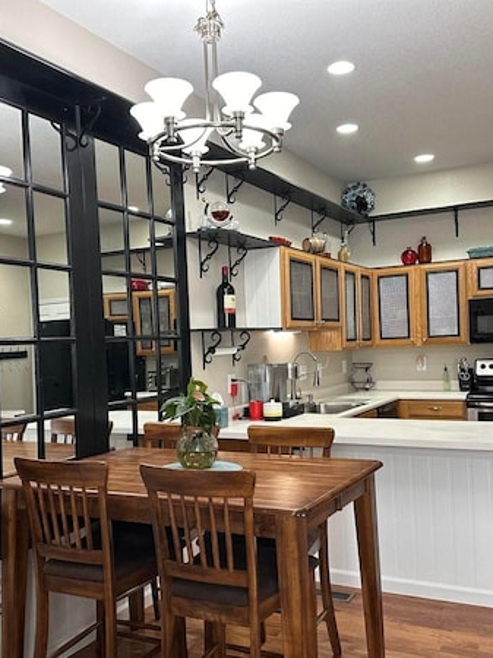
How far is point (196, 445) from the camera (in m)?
2.578
